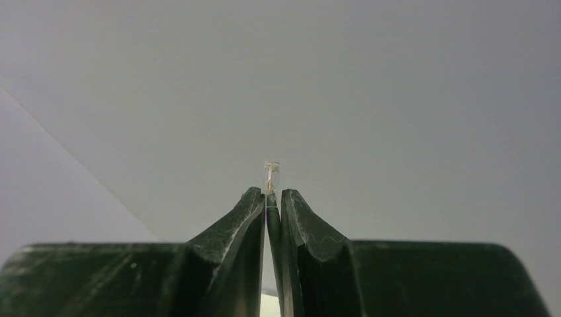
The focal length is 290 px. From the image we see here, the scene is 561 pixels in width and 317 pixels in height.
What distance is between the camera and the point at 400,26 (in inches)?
11.11

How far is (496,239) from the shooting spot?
369 mm

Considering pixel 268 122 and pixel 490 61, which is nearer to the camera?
pixel 490 61

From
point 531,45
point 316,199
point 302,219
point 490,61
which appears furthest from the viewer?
point 316,199

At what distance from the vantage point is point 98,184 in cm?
85.5

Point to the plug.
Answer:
[272, 174]

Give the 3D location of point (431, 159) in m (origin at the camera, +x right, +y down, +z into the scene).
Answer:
(0.186, 0.002, 0.347)

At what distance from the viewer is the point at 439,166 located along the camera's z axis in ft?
1.138

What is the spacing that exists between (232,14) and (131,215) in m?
0.776

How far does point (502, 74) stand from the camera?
0.886ft

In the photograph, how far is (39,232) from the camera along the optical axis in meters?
0.733

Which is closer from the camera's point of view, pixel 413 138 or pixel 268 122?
pixel 413 138

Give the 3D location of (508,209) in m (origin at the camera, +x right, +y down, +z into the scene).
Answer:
(0.272, 0.061, 0.335)

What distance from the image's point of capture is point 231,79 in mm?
402

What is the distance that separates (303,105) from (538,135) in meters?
0.252

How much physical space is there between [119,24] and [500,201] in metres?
0.563

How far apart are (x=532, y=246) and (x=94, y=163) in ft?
2.788

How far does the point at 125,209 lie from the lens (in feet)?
2.928
